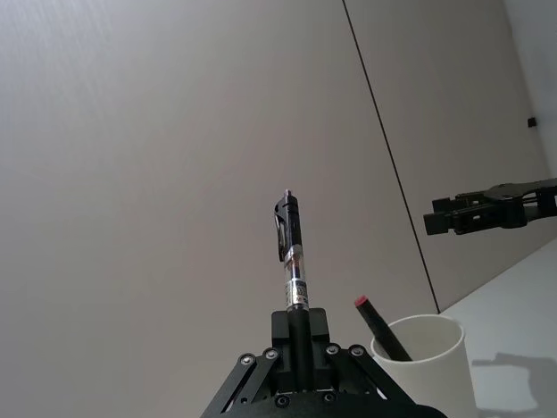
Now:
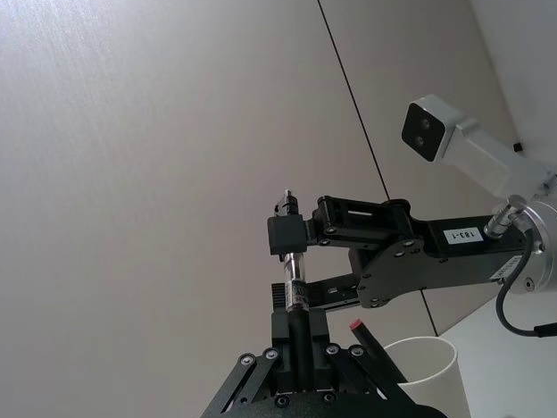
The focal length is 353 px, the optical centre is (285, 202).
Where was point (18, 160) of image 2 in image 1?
[10, 126]
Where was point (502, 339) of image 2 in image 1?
[507, 318]
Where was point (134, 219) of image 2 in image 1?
[133, 190]
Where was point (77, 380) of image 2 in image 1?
[78, 350]
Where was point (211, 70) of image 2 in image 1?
[213, 33]
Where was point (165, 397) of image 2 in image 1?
[167, 369]
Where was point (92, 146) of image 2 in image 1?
[88, 112]
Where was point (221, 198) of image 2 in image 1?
[224, 170]
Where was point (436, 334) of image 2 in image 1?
[440, 311]
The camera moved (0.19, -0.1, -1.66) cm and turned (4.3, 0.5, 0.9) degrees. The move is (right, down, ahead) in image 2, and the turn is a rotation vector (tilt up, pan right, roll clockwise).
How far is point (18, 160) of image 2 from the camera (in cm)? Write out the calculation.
Match in image 1: (10, 126)
Lens distortion: small
With the camera's turn undone = (10, 126) rotated by (-4.3, -0.5, -0.9) degrees = (8, 157)
Shift in x = 8 − 18 = -10 px
Pixels from centre = 8 − 285 = -277 px
Depth = (focal length × move right − pixels from centre × move ahead) / shift = (353 × 0.19 − (-277) × (-1.66)) / (-10) = (67.07 − 459.82) / (-10) = -392.75 / (-10) = 39.3 cm
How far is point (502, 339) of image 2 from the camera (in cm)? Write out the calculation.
Match in image 1: (507, 318)
Lens distortion: small
With the camera's turn undone = (507, 318) rotated by (-4.3, -0.5, -0.9) degrees = (511, 344)
Shift in x = 511 − 502 = 9 px, too small to triangulate
Depth ≈ 52.5 cm
